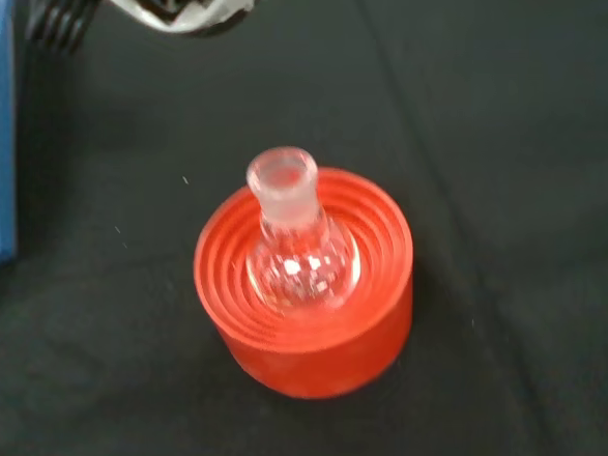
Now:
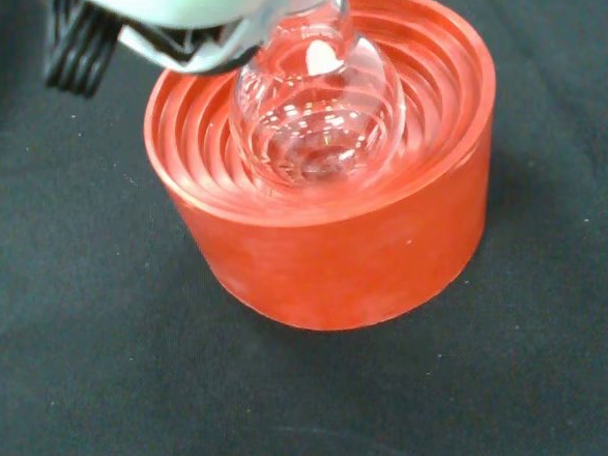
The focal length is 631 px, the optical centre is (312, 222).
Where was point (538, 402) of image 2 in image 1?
[438, 444]
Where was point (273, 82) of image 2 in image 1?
[278, 252]
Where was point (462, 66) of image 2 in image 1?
[393, 236]
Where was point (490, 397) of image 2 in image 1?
[410, 442]
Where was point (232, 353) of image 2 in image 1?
[251, 415]
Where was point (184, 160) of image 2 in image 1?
[219, 292]
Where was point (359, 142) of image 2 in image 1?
[331, 284]
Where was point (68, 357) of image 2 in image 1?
[143, 418]
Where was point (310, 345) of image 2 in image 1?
[301, 409]
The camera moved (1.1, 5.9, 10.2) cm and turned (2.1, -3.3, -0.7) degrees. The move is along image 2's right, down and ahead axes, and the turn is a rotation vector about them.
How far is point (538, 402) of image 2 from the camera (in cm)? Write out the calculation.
Same point in image 1: (438, 444)
Lens distortion: small
With the camera's turn undone = (438, 444) rotated by (-2.1, 3.3, 0.7) degrees = (475, 475)
Parallax in y = 475 - 402 = 73 px
Pixels from centre = 475 - 222 = 253 px
Depth = (focal length · move down - pixels from centre · move ahead) / parallax = (631 · 5.9 - 253 · 10.2) / 73 = (3722.9 - 2580.6) / 73 = 1142.3 / 73 = 15.6 cm
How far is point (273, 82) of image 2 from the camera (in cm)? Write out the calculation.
Same point in image 1: (278, 252)
Lens distortion: small
With the camera's turn undone = (278, 252) rotated by (-2.1, 3.3, 0.7) degrees = (314, 275)
Parallax in y = 275 - 82 = 193 px
Pixels from centre = 275 - 222 = 53 px
Depth = (focal length · move down - pixels from centre · move ahead) / parallax = (631 · 5.9 - 53 · 10.2) / 193 = (3722.9 - 540.6) / 193 = 3182.3 / 193 = 16.5 cm
